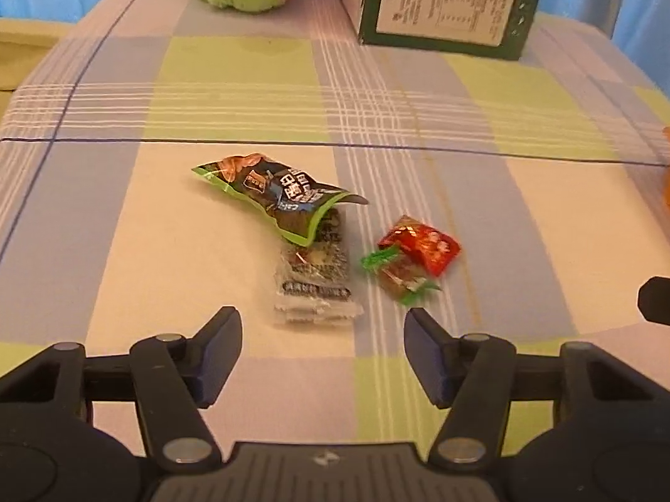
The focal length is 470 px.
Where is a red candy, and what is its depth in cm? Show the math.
Pixel: (433, 249)
Endpoints: (391, 228), (450, 261)
Apparent size = √((450 − 391)² + (261 − 228)²) = 68 px
Actual size ≈ 4.2 cm
Depth = focal length × actual size ÷ apparent size = 470 × 4.2 ÷ 68 = 29.0 cm
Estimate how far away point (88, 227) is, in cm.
27.6
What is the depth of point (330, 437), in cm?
20.7
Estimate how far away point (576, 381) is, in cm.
7.5
